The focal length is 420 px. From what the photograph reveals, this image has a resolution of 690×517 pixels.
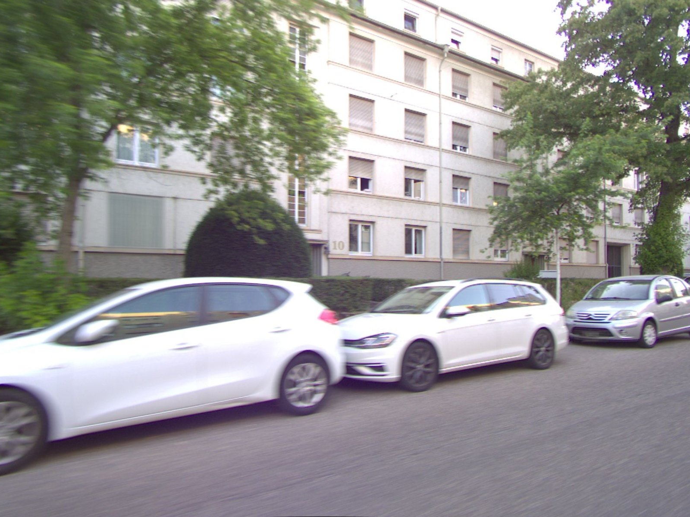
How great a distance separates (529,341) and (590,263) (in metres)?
30.1

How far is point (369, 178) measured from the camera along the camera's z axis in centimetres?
2195

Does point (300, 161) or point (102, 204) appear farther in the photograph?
point (102, 204)

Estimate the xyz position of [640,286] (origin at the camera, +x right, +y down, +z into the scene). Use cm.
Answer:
(659, 60, 983)

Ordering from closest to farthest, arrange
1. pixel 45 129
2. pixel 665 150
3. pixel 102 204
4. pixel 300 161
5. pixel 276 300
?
pixel 276 300
pixel 45 129
pixel 300 161
pixel 102 204
pixel 665 150

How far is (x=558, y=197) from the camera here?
51.9 feet

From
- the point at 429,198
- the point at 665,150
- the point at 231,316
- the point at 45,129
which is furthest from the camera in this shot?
the point at 429,198

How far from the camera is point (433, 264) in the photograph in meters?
24.0

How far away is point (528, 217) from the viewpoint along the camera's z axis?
15.8 m

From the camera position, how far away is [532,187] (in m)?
15.6

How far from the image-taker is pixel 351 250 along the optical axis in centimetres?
2129

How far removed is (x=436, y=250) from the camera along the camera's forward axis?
2411 cm

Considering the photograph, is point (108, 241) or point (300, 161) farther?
point (108, 241)

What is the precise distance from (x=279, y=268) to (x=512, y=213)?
9.34 m

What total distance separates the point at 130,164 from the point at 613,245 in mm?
36902

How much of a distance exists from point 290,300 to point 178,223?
13.3 metres

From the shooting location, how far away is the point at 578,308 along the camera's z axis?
9.81 metres

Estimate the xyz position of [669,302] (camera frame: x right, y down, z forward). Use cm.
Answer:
(724, 95, 987)

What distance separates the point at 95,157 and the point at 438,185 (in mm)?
20486

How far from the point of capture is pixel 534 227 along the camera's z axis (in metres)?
15.5

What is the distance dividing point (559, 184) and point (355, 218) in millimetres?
9287

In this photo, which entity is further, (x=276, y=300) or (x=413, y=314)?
(x=413, y=314)

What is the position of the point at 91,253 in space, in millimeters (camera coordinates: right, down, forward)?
(-9087, -182, 14751)
